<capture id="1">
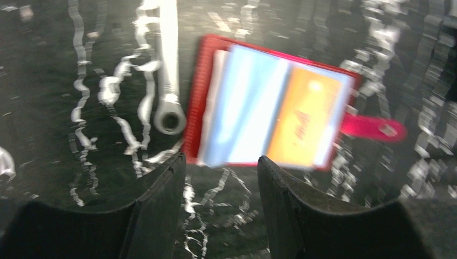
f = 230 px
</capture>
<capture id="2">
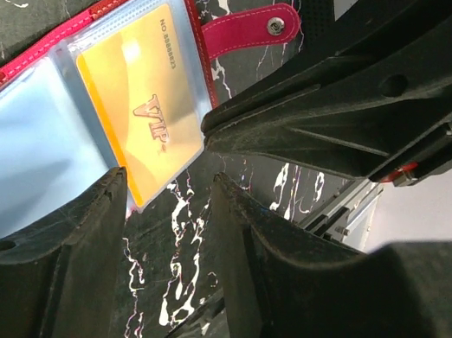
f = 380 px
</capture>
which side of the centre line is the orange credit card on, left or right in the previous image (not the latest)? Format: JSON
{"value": "right"}
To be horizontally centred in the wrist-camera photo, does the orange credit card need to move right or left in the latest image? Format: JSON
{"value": "right"}
